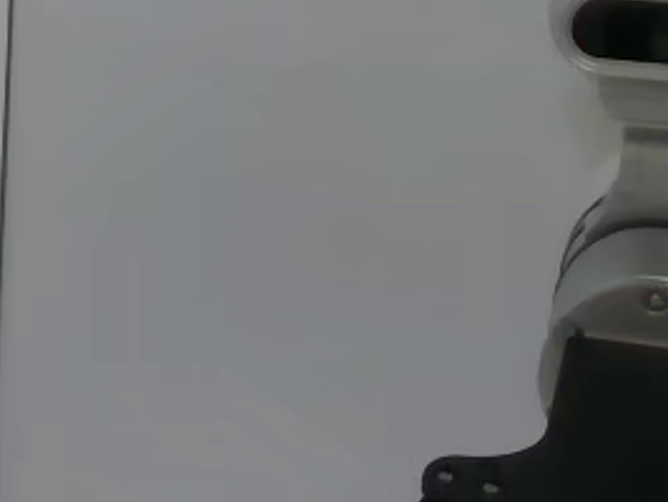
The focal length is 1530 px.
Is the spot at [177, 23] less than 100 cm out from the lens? Yep
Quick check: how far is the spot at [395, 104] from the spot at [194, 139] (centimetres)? 11.3 cm
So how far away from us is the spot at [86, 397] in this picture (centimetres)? 86.4 cm
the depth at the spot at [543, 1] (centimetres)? 80.0 cm
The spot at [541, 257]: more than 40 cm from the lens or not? Yep
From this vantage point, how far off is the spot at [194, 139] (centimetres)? 83.7 cm
